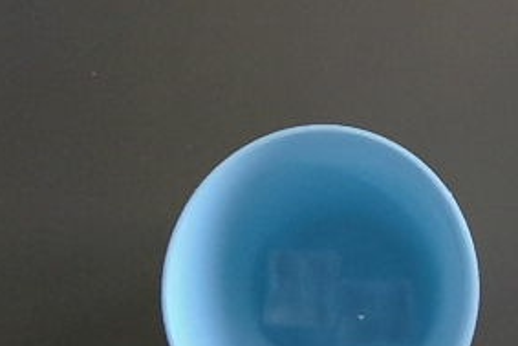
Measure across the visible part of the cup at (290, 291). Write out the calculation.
Physical size: about 7.5 cm
Edges: (163, 291), (478, 291)
Size in the image = 478 - 163 = 315 px
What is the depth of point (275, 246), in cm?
27.1
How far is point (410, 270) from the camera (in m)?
0.270
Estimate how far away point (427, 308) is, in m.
0.260
